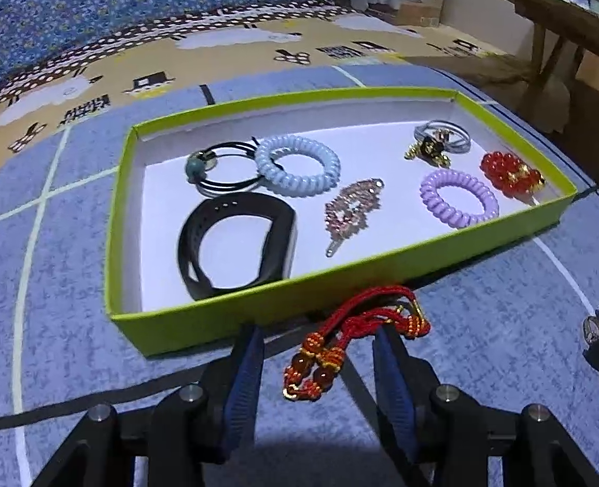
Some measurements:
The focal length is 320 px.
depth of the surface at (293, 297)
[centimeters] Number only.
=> 11.8
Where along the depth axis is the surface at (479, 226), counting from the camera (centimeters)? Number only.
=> 12.9
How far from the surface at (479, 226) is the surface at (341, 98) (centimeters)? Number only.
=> 14.9
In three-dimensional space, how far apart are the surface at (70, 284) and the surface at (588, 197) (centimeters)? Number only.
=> 40.6
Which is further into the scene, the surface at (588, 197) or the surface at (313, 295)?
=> surface at (588, 197)
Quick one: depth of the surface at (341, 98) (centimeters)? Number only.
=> 22.5
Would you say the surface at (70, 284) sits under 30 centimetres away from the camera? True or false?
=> true
